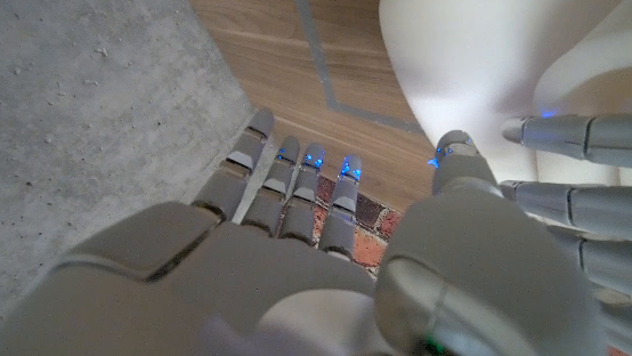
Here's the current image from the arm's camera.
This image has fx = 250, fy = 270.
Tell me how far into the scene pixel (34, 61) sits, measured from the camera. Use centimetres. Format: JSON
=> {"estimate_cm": 28.9}
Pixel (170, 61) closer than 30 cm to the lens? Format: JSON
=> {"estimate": false}
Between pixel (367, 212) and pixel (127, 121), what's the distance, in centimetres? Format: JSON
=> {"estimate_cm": 44.9}
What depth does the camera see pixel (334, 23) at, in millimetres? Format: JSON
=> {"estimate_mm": 260}
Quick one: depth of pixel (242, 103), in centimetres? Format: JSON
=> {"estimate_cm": 52.3}
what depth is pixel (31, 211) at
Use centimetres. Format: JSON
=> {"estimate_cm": 32.8}
